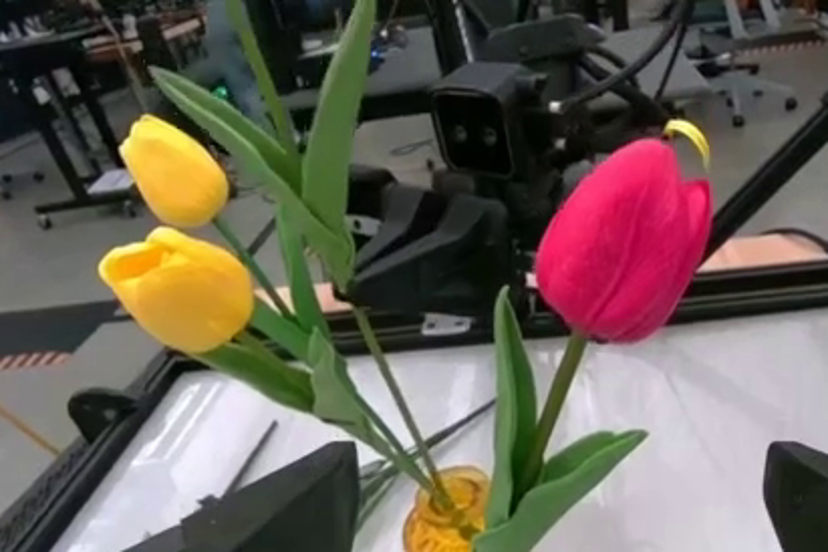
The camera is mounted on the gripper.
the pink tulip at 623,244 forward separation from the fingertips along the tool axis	4.8 cm
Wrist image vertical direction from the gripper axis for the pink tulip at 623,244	up
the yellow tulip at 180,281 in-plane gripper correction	10.2 cm left, 1.6 cm up
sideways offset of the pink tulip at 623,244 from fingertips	1.6 cm right
